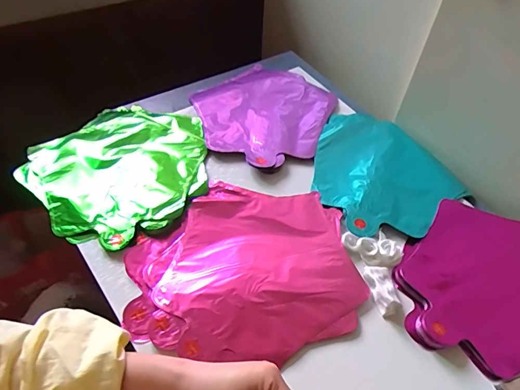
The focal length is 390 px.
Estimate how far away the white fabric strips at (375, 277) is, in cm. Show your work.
Edge pixels: (347, 230), (392, 315)
Actual size: about 11.5 cm
Size in the image = sqrt((392 - 347)^2 + (315 - 230)^2) = 96 px
Depth = focal length * actual size / size in the image = 390 * 11.5 / 96 = 46.7 cm
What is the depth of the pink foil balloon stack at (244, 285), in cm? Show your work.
Edge pixels: (127, 275), (360, 275)
Actual size: about 27.7 cm
Size in the image = 360 - 127 = 233 px
Depth = focal length * actual size / size in the image = 390 * 27.7 / 233 = 46.4 cm
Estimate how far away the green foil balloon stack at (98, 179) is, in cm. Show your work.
Edge pixels: (41, 203), (202, 124)
Actual size: about 25.0 cm
Size in the image = sqrt((202 - 41)^2 + (203 - 124)^2) = 179 px
Depth = focal length * actual size / size in the image = 390 * 25.0 / 179 = 54.5 cm
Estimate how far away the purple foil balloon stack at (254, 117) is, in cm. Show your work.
Edge pixels: (189, 100), (337, 100)
Actual size: about 24.1 cm
Size in the image = 337 - 189 = 148 px
Depth = focal length * actual size / size in the image = 390 * 24.1 / 148 = 63.5 cm
